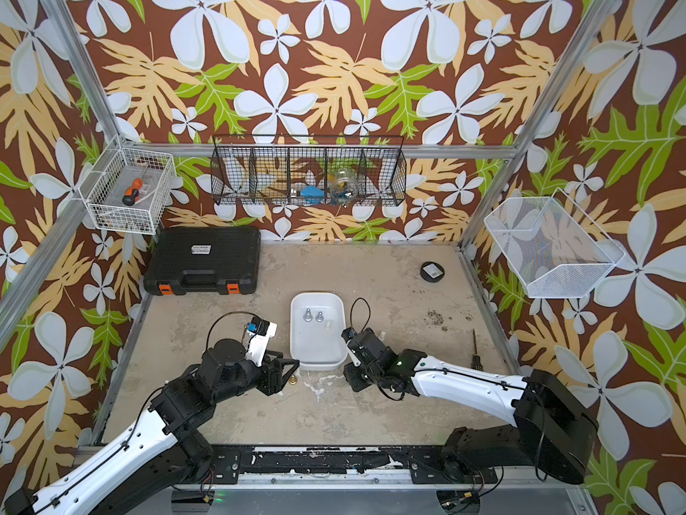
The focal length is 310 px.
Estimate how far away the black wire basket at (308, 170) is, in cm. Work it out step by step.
Edges: (308, 204), (309, 136)
Actual size ≈ 20.9 cm
Size in pixels = √((309 - 308)² + (204 - 136)²) = 68 px
Depth = focal length × actual size / size in pixels = 310 × 20.9 / 68 = 95.3 cm
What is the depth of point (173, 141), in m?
0.95
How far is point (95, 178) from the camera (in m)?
0.81
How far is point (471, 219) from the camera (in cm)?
118.2
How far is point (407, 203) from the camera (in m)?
1.13
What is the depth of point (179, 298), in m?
1.06
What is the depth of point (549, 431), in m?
0.42
